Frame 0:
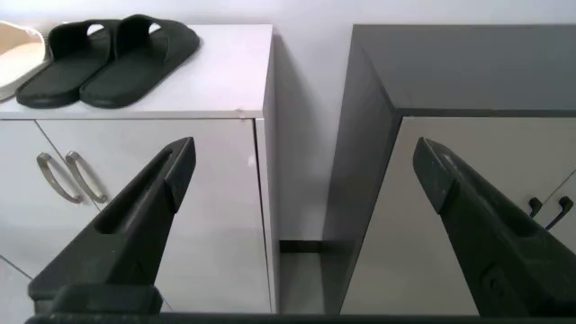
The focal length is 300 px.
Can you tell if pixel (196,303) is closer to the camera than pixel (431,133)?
no

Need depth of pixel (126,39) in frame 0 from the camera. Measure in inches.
~16.5 inches

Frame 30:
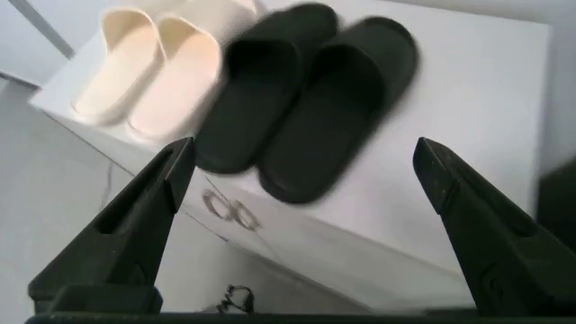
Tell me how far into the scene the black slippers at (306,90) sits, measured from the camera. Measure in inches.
~12.7 inches

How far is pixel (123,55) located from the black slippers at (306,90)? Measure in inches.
~10.6 inches

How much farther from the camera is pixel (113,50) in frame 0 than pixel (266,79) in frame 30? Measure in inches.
3.2 inches

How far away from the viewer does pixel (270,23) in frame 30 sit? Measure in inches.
~13.0 inches

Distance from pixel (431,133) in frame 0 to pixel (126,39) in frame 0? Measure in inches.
~17.2 inches

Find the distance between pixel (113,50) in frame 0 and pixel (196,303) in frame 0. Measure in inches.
~21.7 inches

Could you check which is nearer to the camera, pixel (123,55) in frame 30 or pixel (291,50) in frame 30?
pixel (291,50) in frame 30

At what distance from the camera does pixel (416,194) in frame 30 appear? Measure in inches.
~11.3 inches

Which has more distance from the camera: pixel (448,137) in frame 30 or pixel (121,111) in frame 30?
pixel (121,111) in frame 30

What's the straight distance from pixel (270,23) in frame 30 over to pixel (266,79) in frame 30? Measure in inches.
~2.5 inches

